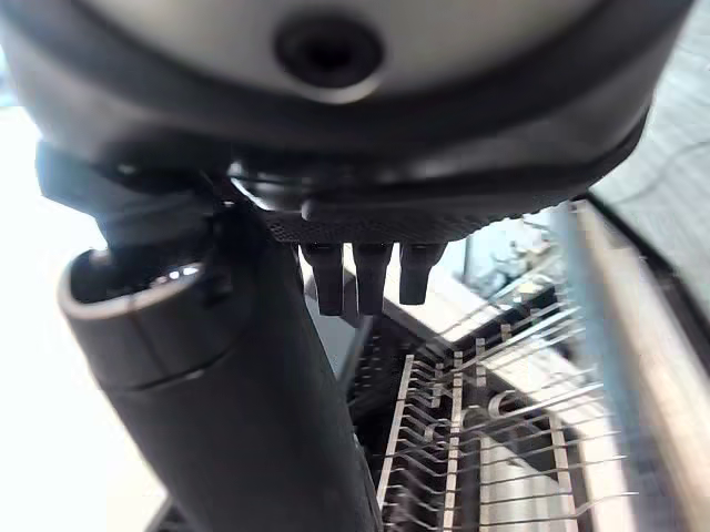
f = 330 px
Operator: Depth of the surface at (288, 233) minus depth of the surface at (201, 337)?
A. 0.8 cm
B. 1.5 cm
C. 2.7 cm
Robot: C. 2.7 cm
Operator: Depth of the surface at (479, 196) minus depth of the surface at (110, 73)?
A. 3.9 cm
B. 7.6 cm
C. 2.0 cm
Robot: C. 2.0 cm
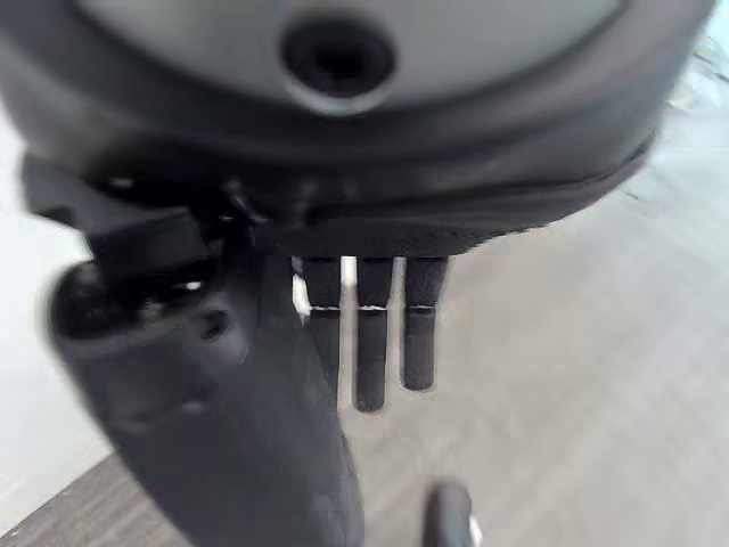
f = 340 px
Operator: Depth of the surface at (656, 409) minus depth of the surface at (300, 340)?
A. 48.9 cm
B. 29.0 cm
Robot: A. 48.9 cm
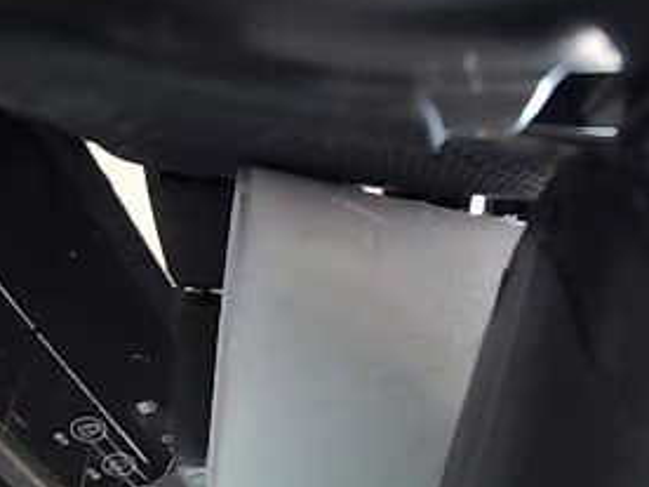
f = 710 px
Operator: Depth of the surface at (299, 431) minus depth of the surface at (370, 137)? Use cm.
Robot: 2.3 cm.
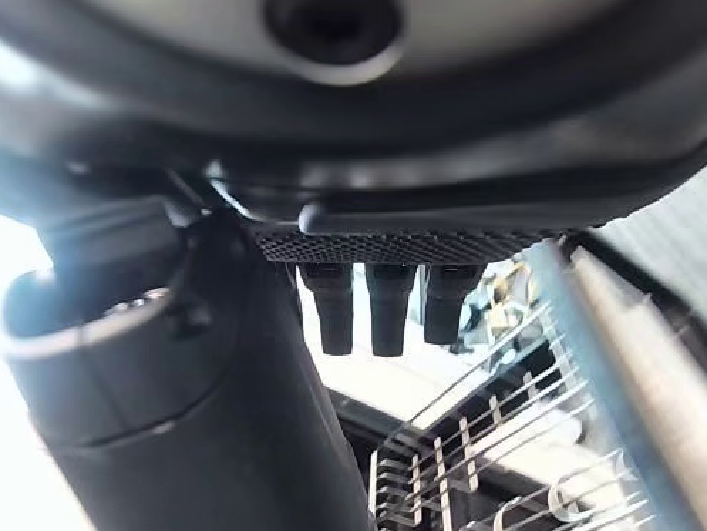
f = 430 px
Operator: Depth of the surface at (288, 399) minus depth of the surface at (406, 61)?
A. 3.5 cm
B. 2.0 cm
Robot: B. 2.0 cm
